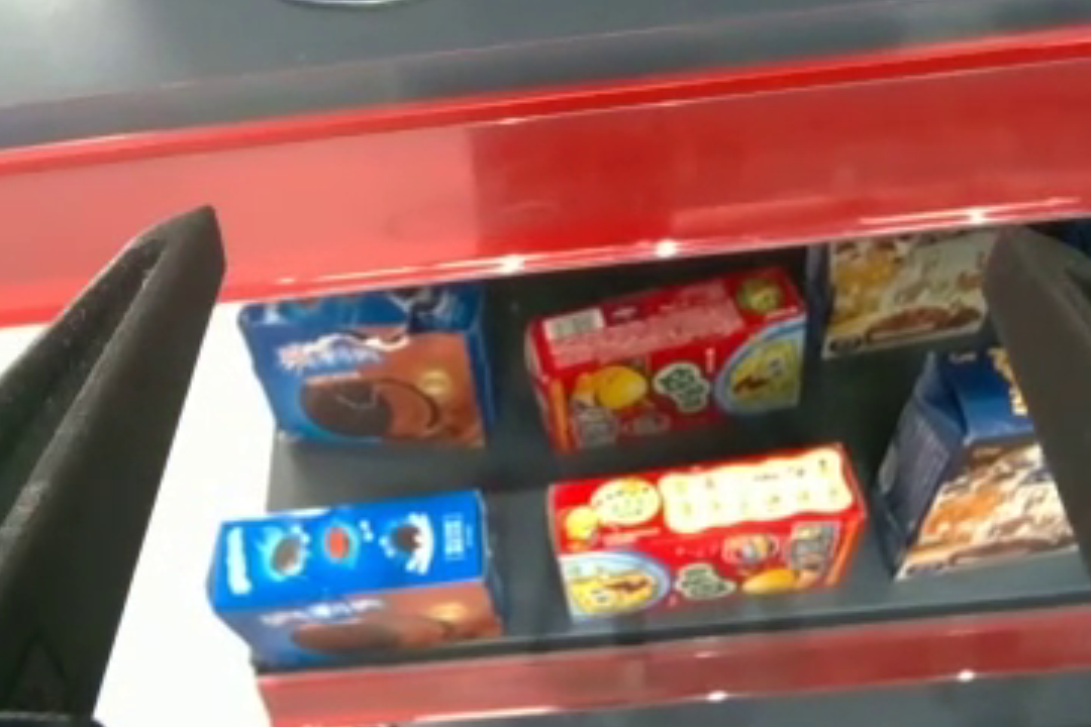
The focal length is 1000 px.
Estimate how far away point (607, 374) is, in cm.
55.6
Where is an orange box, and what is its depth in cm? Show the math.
Location: (695, 534)
Endpoints: (557, 554), (866, 511)
Size in pixels = sqrt((866 - 557)^2 + (554 - 511)^2) = 312 px
True size ≈ 15.2 cm
Depth = focal length * true size / size in pixels = 1000 * 15.2 / 312 = 48.7 cm
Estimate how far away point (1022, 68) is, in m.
0.206
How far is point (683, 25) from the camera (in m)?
0.209
